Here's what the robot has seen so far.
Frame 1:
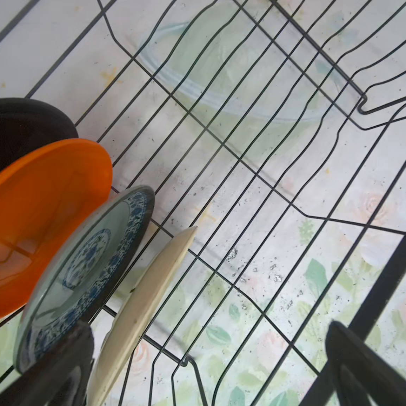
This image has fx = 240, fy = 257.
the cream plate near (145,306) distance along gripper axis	40 millimetres
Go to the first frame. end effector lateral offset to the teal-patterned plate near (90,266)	left by 102 millimetres
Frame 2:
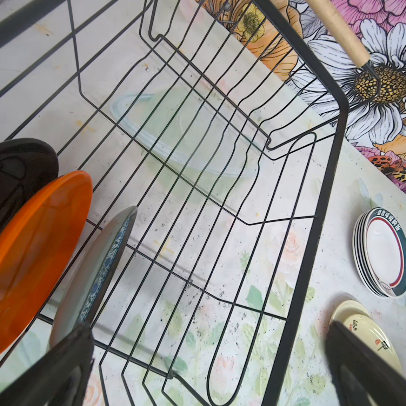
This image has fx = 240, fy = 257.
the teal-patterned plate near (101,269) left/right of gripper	left
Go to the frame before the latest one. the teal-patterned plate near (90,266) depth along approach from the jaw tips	100 millimetres
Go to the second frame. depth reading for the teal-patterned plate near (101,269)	160 millimetres
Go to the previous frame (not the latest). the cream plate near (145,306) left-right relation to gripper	left
